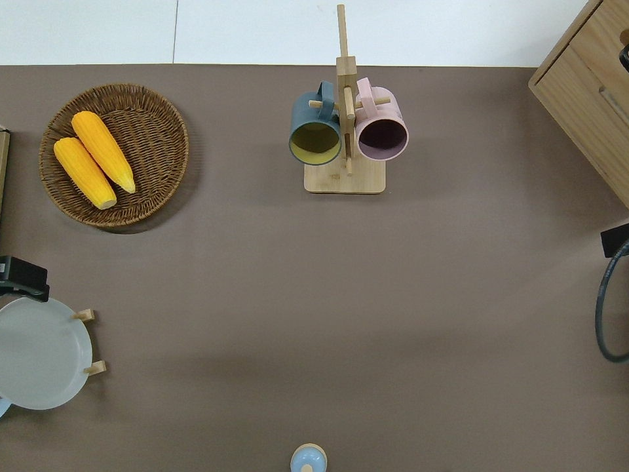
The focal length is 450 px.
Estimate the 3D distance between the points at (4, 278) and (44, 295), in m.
0.09
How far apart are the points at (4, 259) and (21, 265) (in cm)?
1.8
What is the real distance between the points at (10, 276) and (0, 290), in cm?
4.4
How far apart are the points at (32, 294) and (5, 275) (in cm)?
7.3
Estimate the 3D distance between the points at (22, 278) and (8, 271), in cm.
1.8
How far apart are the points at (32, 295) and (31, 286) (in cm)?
4.4
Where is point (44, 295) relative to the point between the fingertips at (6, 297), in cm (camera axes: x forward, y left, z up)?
-1.2, -5.4, 0.4
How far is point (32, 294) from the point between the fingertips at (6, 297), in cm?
5.7
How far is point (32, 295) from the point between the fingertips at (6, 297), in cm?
5.7
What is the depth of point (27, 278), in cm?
48.2
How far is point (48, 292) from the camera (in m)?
0.54
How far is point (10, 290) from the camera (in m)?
0.49
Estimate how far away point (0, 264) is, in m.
0.46
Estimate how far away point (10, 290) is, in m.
0.49
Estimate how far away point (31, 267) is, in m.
0.49
